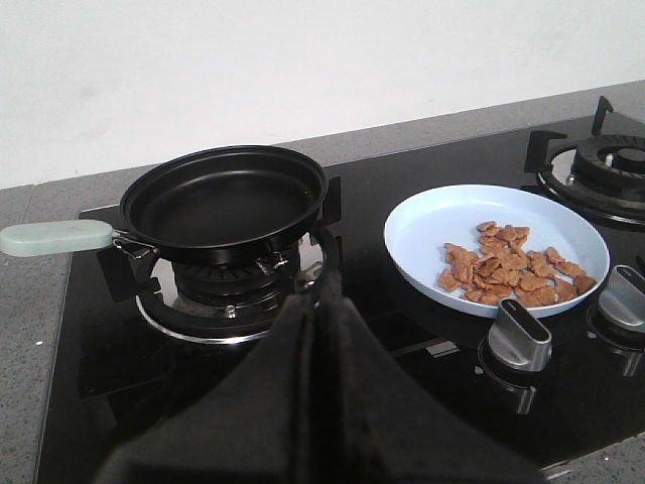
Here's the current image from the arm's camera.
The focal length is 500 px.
If you measured from the camera, would the surface at (101,158) or the surface at (433,375) be closer?
a: the surface at (433,375) b: the surface at (101,158)
Answer: a
If you measured from the camera, would the surface at (408,259) or the surface at (355,355) be closer?
a: the surface at (408,259) b: the surface at (355,355)
Answer: b
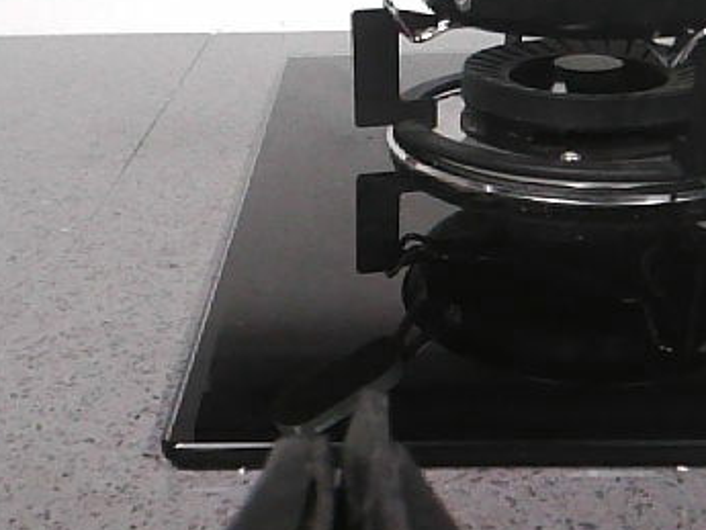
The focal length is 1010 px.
If you measured from the camera, would the surface at (375,144) or the surface at (119,338) be closer?
a: the surface at (375,144) b: the surface at (119,338)
Answer: b
If you measured from the camera, would the surface at (91,267) or the surface at (451,395) be closer?
a: the surface at (451,395) b: the surface at (91,267)
Answer: a
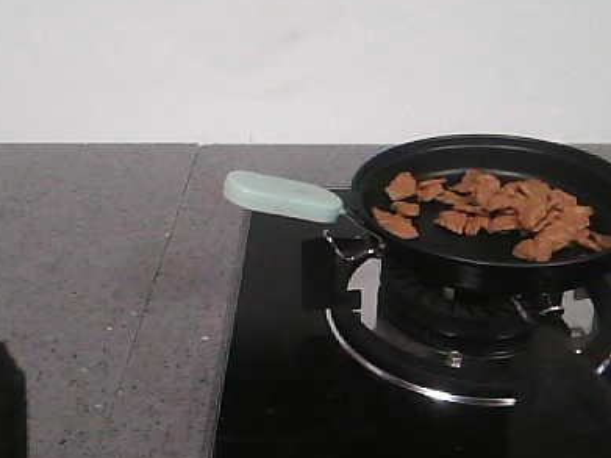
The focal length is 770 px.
If you measured from the camera, would the surface at (571,354) or the surface at (75,444) be closer?
a: the surface at (571,354) b: the surface at (75,444)
Answer: a
If you measured from the camera, would the surface at (169,444) or the surface at (399,85) be closer?
a: the surface at (399,85) b: the surface at (169,444)
Answer: b
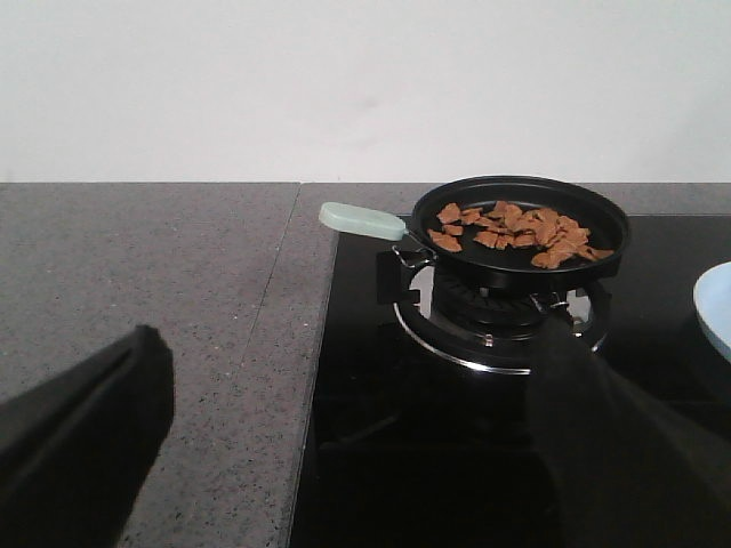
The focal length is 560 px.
If you measured from the camera, would the surface at (474,419) or the surface at (326,522) be closer?
a: the surface at (474,419) b: the surface at (326,522)
Answer: b
If you measured from the camera, would the surface at (693,488) or the surface at (649,333) be closer?
a: the surface at (693,488) b: the surface at (649,333)
Answer: a
